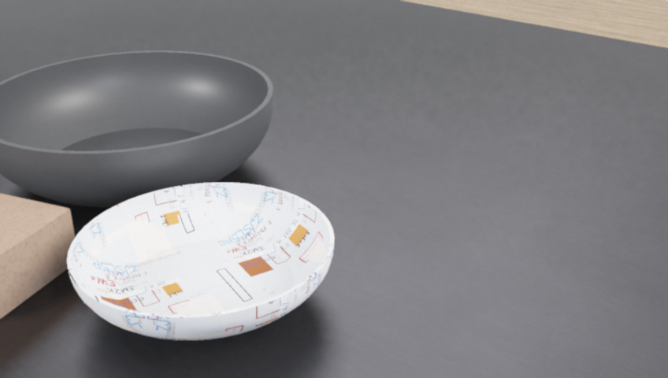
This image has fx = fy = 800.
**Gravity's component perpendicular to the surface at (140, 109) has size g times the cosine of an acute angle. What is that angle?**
42°.

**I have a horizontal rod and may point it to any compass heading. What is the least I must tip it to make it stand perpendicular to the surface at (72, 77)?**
7°.

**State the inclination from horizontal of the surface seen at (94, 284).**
41°.

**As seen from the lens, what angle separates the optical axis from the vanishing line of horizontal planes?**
27°.

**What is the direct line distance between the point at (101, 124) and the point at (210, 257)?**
18.1 centimeters.

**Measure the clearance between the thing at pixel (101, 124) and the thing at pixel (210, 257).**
1.1 centimeters.

